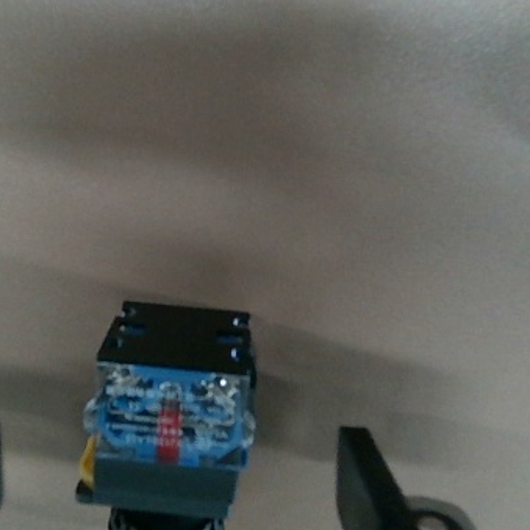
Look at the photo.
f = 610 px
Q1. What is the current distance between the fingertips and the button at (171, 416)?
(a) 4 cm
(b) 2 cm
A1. (a) 4 cm

